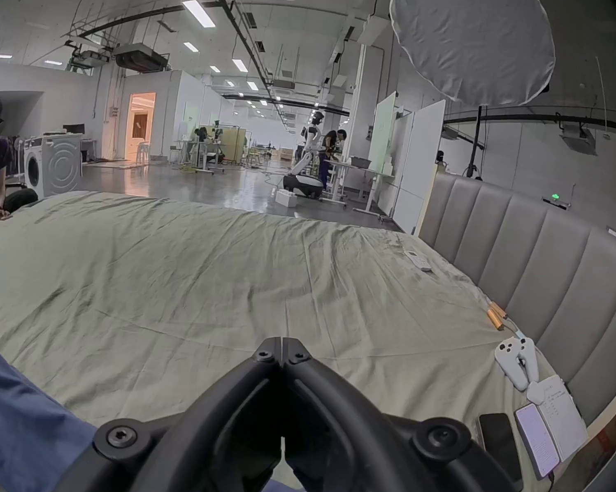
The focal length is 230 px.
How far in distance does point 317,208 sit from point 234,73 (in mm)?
6157

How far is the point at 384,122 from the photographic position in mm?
3737

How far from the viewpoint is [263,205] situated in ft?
10.538

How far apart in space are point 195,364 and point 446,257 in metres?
0.956

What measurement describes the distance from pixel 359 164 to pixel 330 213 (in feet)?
3.495

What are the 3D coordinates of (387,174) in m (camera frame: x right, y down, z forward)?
(1.306, -1.140, 3.564)

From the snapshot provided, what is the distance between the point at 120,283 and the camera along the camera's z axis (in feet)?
1.202

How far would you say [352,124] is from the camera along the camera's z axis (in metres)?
5.297

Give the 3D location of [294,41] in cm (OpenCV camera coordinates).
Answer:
(-21.1, -612.4, 521.5)

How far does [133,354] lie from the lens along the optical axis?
9.66 inches

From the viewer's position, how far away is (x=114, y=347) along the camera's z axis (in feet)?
0.787

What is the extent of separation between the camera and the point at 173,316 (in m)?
0.341

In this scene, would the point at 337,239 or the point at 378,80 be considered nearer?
the point at 337,239

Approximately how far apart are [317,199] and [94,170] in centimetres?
550.4

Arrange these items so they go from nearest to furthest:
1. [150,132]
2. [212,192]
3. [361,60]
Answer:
[212,192] < [361,60] < [150,132]

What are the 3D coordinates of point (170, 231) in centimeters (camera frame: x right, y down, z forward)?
(-42.8, -4.5, 64.8)

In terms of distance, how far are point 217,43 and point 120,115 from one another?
3767mm

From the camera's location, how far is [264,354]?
0.302 ft

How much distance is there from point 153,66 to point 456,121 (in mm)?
10474

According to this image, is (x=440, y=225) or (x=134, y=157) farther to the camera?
(x=134, y=157)

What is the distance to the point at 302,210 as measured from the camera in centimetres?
328.2

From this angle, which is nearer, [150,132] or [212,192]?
[212,192]

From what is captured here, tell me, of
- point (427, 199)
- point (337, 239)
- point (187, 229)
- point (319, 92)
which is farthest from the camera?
point (319, 92)
